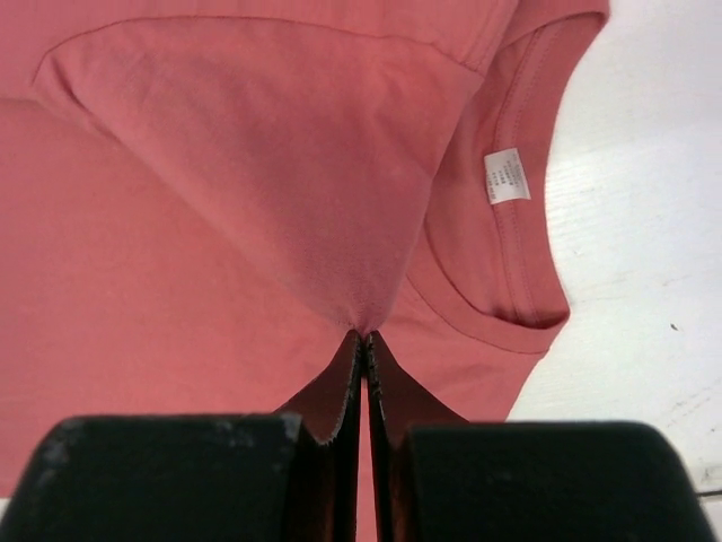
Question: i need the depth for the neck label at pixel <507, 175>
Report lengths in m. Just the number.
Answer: 0.218

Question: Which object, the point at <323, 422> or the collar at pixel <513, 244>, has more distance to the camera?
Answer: collar at pixel <513, 244>

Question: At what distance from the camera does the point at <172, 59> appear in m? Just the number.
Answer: 0.208

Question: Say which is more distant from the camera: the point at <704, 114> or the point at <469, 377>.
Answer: point at <469, 377>

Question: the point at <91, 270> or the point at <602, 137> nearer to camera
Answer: point at <602, 137>

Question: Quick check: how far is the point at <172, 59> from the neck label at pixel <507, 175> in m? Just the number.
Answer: 0.170

